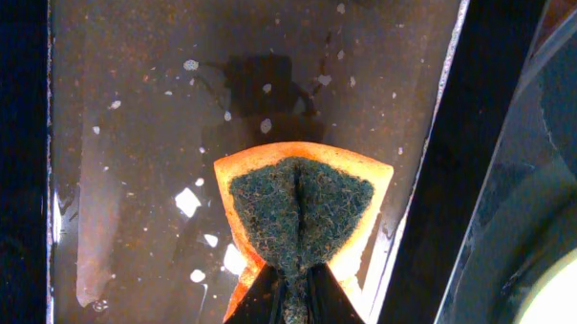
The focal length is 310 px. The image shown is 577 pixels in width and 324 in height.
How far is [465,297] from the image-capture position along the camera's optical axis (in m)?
0.182

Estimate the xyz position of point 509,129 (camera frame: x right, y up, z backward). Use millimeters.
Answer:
(114, 17, -156)

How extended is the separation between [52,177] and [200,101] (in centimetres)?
7.4

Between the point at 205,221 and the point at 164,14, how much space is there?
0.093m

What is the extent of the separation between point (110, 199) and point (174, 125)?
4.7 centimetres

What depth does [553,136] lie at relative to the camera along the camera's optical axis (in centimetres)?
16.0

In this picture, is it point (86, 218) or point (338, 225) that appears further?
point (86, 218)

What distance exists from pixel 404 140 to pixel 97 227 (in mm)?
153

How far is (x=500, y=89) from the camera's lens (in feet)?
0.390

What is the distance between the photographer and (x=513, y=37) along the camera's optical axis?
116 millimetres

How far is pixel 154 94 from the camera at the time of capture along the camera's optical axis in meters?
0.135

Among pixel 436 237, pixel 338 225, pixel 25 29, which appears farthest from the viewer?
pixel 436 237

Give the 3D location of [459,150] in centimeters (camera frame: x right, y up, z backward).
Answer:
(7.5, 0.5, -13.5)

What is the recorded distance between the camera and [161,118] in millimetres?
138

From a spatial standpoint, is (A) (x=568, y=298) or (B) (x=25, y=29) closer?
(B) (x=25, y=29)

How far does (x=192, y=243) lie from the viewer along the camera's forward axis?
6.11 inches

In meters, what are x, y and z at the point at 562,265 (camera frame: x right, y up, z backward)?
(0.158, -0.060, -0.173)

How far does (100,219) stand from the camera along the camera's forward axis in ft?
0.482

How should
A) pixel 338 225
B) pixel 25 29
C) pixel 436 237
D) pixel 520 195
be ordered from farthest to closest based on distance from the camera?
1. pixel 520 195
2. pixel 436 237
3. pixel 25 29
4. pixel 338 225

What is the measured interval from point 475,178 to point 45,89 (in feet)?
0.591

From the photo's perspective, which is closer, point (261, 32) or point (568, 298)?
point (261, 32)

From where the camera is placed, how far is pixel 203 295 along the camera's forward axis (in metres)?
0.164

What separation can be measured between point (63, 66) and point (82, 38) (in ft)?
0.046
